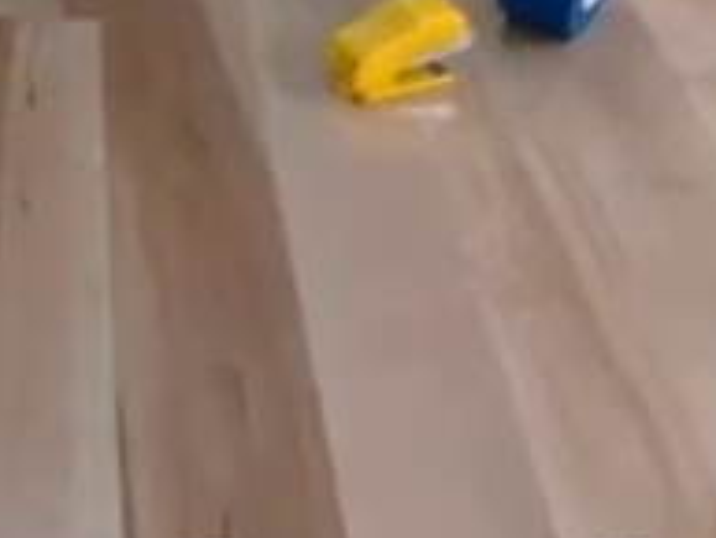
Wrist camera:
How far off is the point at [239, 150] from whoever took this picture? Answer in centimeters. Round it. around 33 cm
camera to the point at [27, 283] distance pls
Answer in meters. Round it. around 0.28 m
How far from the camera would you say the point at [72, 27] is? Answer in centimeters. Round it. around 36 cm
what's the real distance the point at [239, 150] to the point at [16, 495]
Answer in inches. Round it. around 5 in
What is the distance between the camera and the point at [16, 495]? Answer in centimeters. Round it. around 23 cm
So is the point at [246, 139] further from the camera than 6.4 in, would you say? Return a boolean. true
